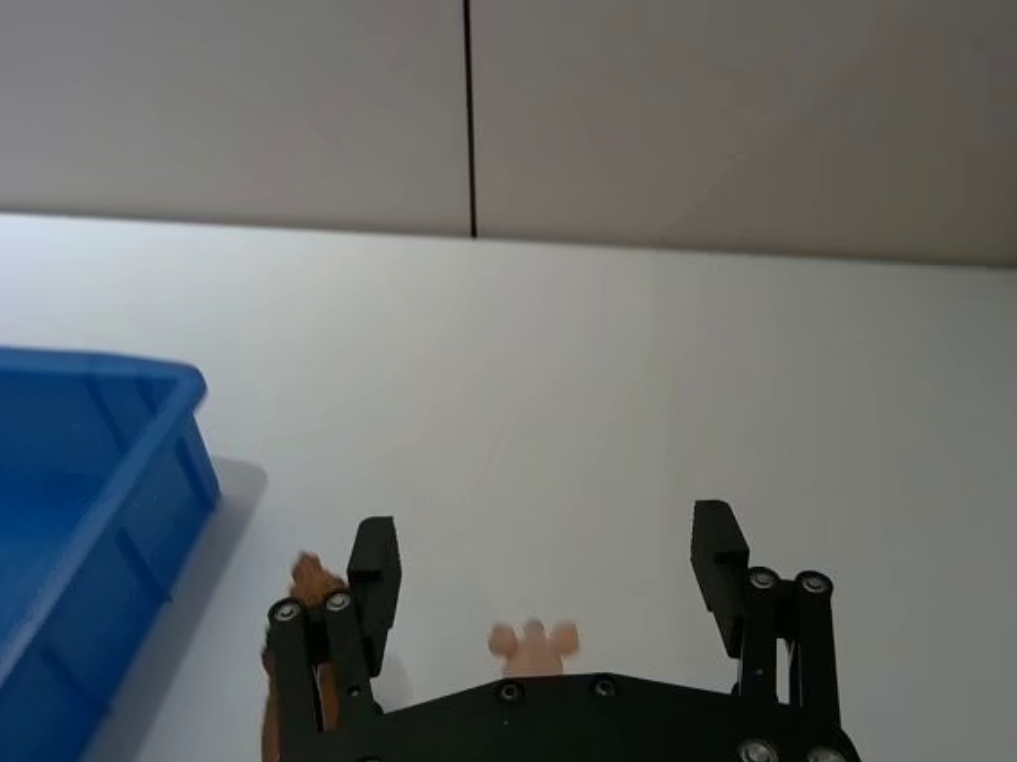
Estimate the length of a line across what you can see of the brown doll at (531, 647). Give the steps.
Physical span ≈ 3.5 cm
Endpoints: (490, 650), (578, 644)
Apparent span = √((578 - 490)² + (650 - 644)²) = 88 px
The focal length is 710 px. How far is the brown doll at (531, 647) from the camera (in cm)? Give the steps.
Depth = focal length × physical span / apparent span = 710 × 3.5 / 88 = 28.2 cm
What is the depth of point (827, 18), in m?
0.41
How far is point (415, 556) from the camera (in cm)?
31.5
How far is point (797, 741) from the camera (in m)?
0.10
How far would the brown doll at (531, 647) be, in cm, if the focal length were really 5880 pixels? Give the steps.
Depth = focal length × physical span / apparent span = 5880 × 3.5 / 88 = 233.9 cm
